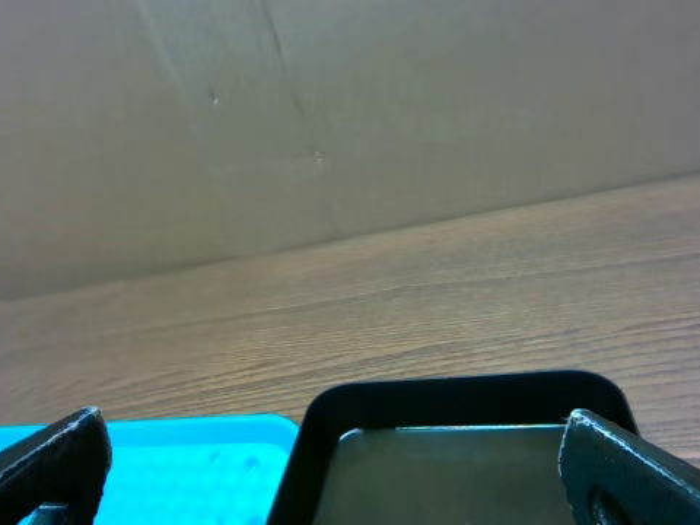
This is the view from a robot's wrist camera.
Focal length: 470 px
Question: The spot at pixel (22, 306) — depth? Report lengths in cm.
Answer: 77.5 cm.

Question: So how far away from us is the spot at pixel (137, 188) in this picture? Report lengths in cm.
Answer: 66.4 cm.

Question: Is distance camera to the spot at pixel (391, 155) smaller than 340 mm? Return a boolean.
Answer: False

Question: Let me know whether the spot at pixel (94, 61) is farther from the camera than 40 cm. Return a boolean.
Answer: True

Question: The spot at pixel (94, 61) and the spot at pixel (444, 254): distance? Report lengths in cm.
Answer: 49.3 cm.

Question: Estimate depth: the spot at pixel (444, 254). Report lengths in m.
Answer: 0.538 m.

